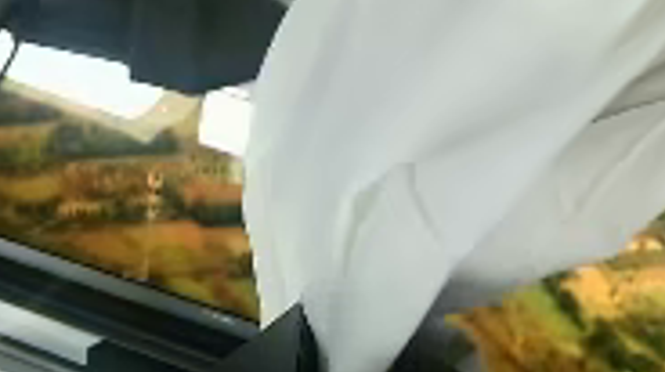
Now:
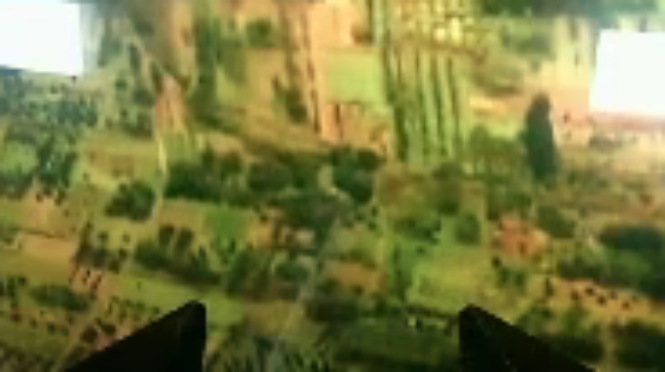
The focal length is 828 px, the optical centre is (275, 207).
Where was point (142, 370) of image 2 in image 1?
on the gripper
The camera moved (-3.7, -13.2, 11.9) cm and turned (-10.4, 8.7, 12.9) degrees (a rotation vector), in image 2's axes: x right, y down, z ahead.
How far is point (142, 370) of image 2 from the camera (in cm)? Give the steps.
Match in image 1: it moves with the camera, so can't triangulate
Depth by eye ~ 13.2 cm
